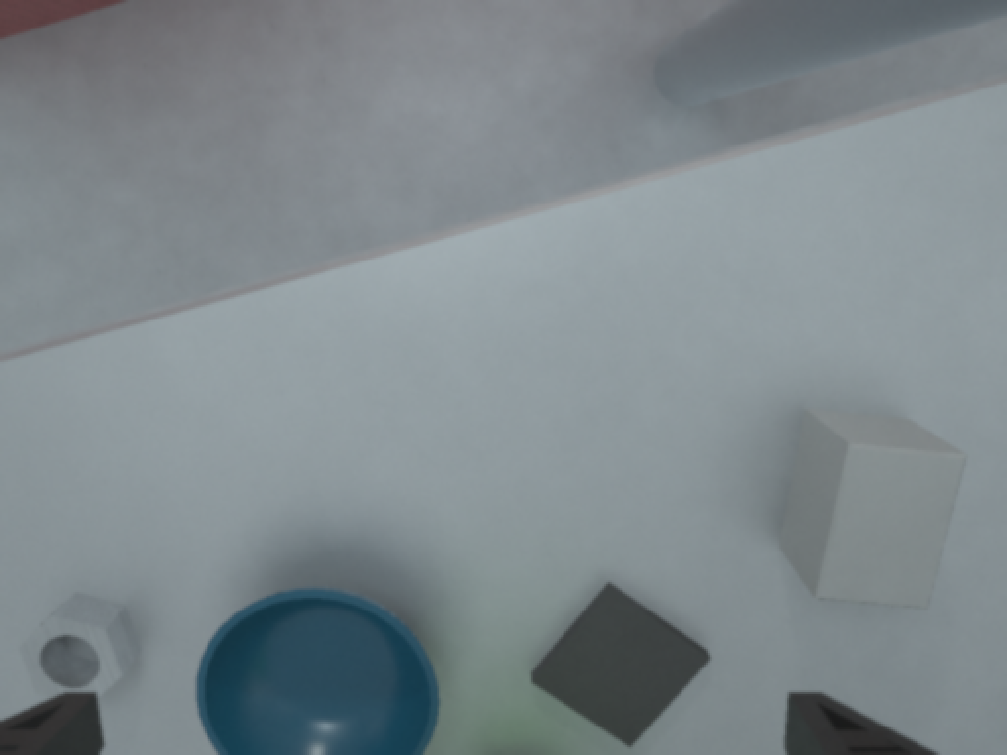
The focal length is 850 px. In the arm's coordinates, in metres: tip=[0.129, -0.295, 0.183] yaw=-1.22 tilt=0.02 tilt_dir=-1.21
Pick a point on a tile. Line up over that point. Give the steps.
Tile: at (620, 665)
Where the gripper would land: (479, 354)
Error right in the picture ≈ 0.049 m
Error up in the picture ≈ -0.116 m
Picture right, in the arm's axes = (cos(yaw), sin(yaw)) = (cos(-1.22), sin(-1.22)) = (0.344, -0.939)
Picture up, in the arm's axes = (-sin(yaw), cos(yaw)) = (0.939, 0.344)
Move = error right × picture right + error up × picture up = 0.049 × (0.344, -0.939) + (-0.116) × (0.939, 0.344) = (-0.092, -0.086) m
Target = tip + move = (0.129, -0.295) + (-0.092, -0.086) = (0.037, -0.381) m
Distance to move = √((-0.092)² + (-0.086)²) = 0.126 m
Already lined up (within 0.02 m)? 0.126 ≥ 0.02, so no
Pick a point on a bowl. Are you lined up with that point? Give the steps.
Bowl: at (317, 679)
Where the gripper would land: (479, 354)
Error right in the picture ≈ -0.062 m
Error up in the picture ≈ -0.121 m
Picture right, in the arm's axes = (cos(yaw), sin(yaw)) = (cos(-1.22), sin(-1.22)) = (0.344, -0.939)
Picture up, in the arm's axes = (-sin(yaw), cos(yaw)) = (0.939, 0.344)
Move = error right × picture right + error up × picture up = -0.062 × (0.344, -0.939) + (-0.121) × (0.939, 0.344) = (-0.135, 0.017) m
Target = tip + move = (0.129, -0.295) + (-0.135, 0.017) = (-0.006, -0.278) m
Distance to move = √((-0.135)² + 0.017²) = 0.136 m
Lined up (within 0.02 m)? 0.136 ≥ 0.02, so no
